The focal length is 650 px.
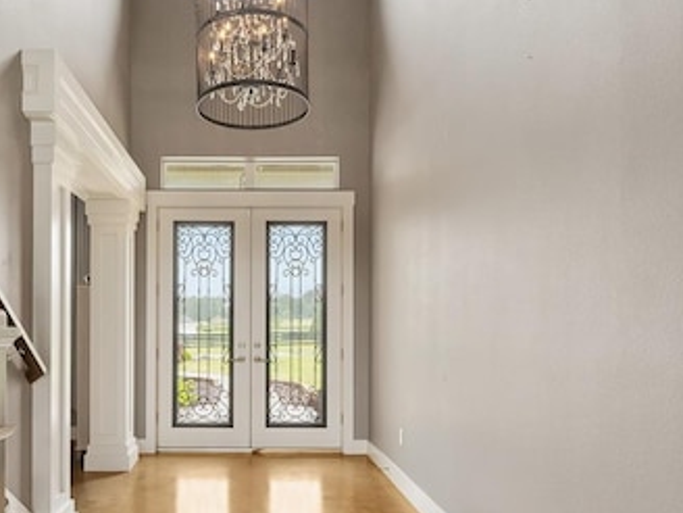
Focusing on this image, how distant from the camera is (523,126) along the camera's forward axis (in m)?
2.95

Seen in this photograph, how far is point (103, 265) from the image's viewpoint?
5.32m

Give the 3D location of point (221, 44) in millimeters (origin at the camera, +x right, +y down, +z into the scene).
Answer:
(-782, -1331, 4216)

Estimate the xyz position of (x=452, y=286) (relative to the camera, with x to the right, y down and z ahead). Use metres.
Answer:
(0.61, 0.19, 3.81)

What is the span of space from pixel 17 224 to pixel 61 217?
0.46 m

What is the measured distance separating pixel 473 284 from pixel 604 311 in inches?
47.2

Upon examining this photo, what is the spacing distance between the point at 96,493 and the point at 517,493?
3079 mm

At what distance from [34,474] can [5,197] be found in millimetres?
1404

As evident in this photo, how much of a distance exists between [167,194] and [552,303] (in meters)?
4.25

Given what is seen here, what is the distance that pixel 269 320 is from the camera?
6085mm

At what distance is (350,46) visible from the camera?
658 centimetres

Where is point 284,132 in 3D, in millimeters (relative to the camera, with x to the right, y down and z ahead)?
(-581, -1170, 6368)

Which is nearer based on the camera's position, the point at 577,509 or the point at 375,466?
the point at 577,509

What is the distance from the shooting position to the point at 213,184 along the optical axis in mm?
6302

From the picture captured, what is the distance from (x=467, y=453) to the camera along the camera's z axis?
11.4 feet

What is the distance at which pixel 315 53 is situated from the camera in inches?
257

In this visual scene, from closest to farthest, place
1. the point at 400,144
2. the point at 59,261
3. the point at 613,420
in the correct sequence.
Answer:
the point at 613,420, the point at 59,261, the point at 400,144

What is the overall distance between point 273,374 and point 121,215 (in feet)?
6.68

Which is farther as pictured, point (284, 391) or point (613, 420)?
point (284, 391)

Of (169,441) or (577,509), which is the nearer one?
(577,509)

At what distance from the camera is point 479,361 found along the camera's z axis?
3330mm

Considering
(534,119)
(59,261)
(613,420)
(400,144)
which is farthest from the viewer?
(400,144)

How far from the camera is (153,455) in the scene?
5688mm
